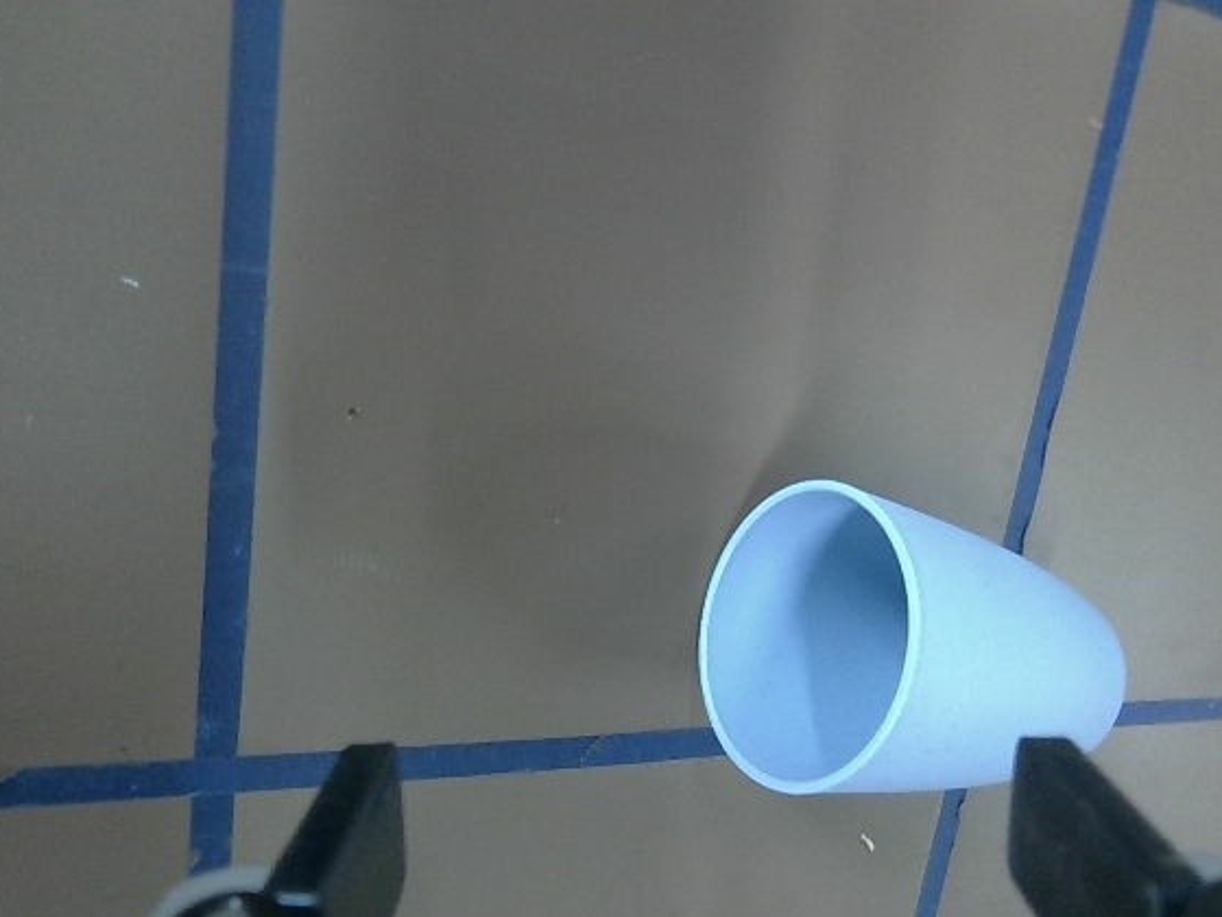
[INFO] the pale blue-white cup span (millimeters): 111
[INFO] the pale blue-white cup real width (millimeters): 68
